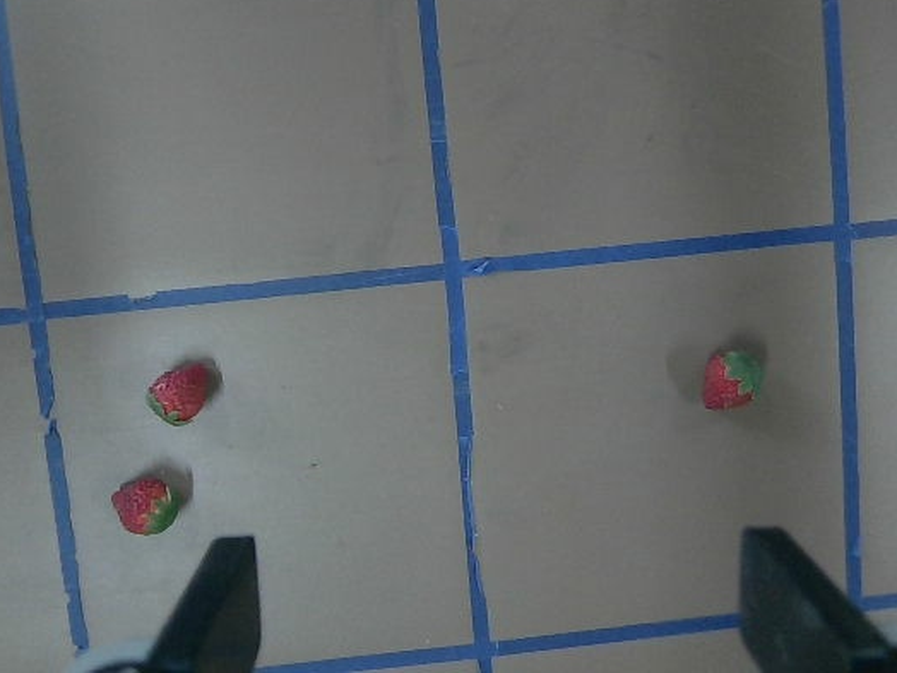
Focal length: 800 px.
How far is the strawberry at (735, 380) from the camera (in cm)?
44.3
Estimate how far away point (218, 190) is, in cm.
46.3
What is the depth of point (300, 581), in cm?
48.6
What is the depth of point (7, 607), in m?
0.48
